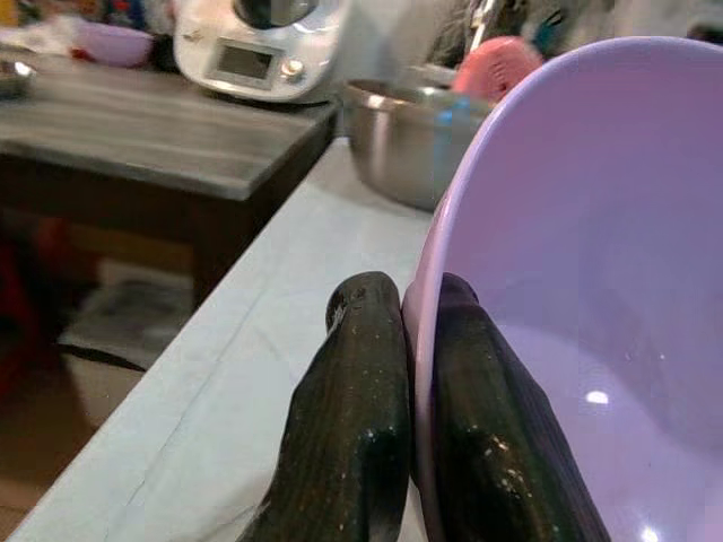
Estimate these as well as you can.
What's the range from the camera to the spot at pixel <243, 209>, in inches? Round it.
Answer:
18
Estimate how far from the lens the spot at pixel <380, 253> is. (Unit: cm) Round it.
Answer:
37
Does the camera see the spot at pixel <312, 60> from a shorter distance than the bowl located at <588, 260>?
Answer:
nope
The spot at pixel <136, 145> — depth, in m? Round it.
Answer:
0.50
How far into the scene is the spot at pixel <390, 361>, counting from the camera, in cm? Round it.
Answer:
6
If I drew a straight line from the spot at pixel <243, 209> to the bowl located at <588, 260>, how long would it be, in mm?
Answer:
384
